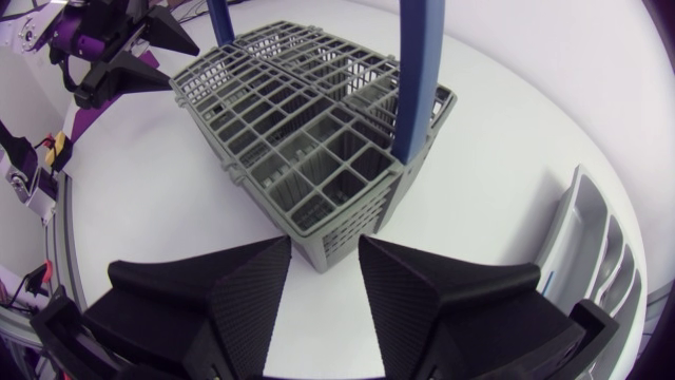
Which one is deeper in the image, the spot at (273,214) or the spot at (490,149)? Probably the spot at (490,149).
quick q: the spot at (354,25) under 0.3m from the cam? Answer yes or no. No
From where this photo was taken, how far away is the spot at (325,273)? Around 0.205m.
Nearer to camera: the spot at (485,224), or the spot at (225,125)? That's the spot at (225,125).
Say the depth of the spot at (230,319). It's about 0.057m away.
